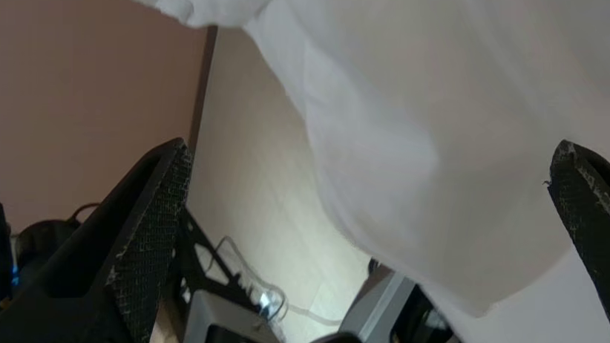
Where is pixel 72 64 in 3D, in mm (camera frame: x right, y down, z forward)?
(-945, -433, 2025)

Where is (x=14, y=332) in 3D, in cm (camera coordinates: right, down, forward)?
(-4.0, 2.3, 6.9)

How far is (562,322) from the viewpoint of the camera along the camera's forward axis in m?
0.220

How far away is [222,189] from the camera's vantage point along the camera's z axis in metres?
2.241

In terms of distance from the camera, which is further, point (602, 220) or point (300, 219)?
point (300, 219)

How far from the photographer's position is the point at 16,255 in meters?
0.608

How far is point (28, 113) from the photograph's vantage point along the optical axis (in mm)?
2068

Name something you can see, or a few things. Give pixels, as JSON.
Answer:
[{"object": "white duvet cloth", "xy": [452, 92]}]

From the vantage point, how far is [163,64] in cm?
217.6

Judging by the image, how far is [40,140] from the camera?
2.148 m

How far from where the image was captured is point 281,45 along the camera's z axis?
0.432 m

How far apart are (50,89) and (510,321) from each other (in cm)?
217.7

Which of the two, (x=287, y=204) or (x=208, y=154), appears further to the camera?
(x=208, y=154)

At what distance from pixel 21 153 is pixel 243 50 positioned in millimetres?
1072

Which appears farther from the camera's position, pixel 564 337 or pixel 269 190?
pixel 269 190

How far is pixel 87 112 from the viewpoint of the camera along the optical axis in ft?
7.077

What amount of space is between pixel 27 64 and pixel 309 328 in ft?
4.910

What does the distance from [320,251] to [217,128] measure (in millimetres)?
943
